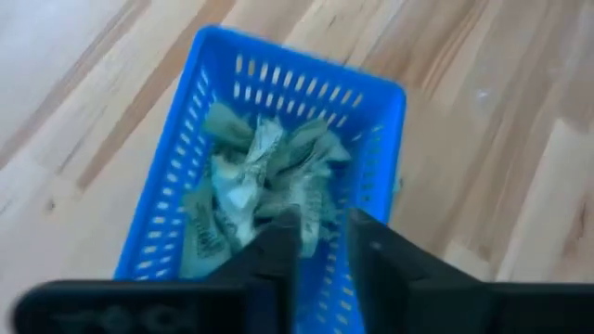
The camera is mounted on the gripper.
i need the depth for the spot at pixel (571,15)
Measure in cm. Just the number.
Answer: 27.8
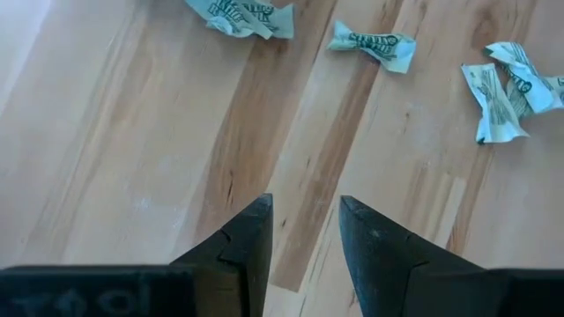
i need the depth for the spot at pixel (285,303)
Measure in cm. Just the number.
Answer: 19.1
